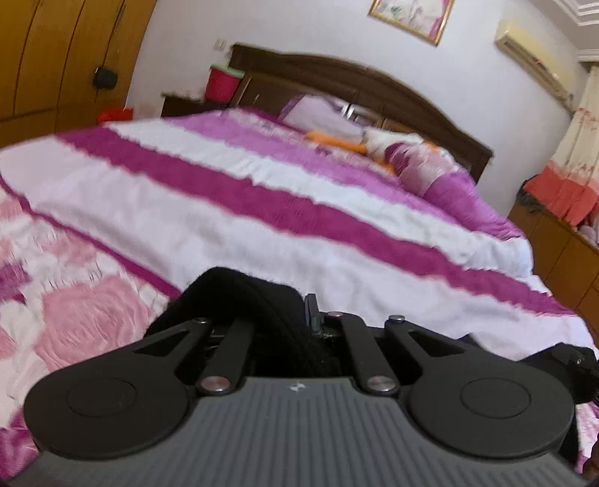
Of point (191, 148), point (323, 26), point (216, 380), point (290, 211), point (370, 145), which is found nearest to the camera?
point (216, 380)

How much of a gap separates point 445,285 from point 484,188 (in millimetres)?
2094

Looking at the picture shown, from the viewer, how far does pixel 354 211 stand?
0.616 metres

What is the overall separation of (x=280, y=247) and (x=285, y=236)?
0.036m

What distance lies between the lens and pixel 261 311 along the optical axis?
0.097 meters

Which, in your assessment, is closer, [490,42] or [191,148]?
[191,148]

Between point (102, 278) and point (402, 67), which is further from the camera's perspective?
point (402, 67)

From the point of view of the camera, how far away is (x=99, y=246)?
245 millimetres

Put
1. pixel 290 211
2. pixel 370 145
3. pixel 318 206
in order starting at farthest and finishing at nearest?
pixel 370 145 > pixel 318 206 > pixel 290 211

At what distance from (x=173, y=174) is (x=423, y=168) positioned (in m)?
0.906

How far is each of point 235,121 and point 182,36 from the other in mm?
1379

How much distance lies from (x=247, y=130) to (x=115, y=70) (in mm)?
1616

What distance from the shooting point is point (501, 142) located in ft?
5.823

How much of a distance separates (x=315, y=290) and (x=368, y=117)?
1811 millimetres

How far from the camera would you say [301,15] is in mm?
1609

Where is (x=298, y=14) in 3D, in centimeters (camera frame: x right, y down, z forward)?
(-0.1, -164.2, 160.9)

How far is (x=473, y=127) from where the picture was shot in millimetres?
1776

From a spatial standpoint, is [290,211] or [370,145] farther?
[370,145]

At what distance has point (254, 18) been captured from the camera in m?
1.646

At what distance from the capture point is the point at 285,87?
176.6 centimetres

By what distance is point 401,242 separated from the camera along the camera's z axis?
55.4 centimetres

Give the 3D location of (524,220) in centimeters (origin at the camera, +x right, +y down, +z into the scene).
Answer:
(187.8, -12.9, 177.5)

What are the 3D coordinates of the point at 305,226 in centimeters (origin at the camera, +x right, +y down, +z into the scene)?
(1.1, -1.6, 46.1)
